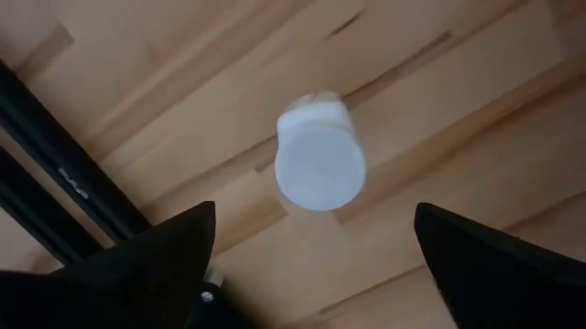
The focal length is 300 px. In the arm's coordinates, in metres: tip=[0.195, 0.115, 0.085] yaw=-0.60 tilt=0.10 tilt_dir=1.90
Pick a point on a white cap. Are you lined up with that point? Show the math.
White cap: pixel (320, 165)
Going straight down, the gripper lands at: (322, 198)
Offset right in the image ≈ -0.001 m
Offset up in the image ≈ 0.015 m
Image right, in the arm's axes = (cos(yaw), sin(yaw)) = (cos(-0.60), sin(-0.60)) = (0.825, -0.565)
Image up, in the arm's axes = (-sin(yaw), cos(yaw)) = (0.565, 0.825)
Move = offset right × image right + offset up × image up = -0.001 × (0.825, -0.565) + 0.015 × (0.565, 0.825) = (0.008, 0.013) m
New position = tip + move = (0.195, 0.115) + (0.008, 0.013) = (0.203, 0.128) m
Length of the move = √(0.008² + 0.013²) = 0.015 m
Lined up (within 0.02 m)? 0.015 < 0.02, so yes
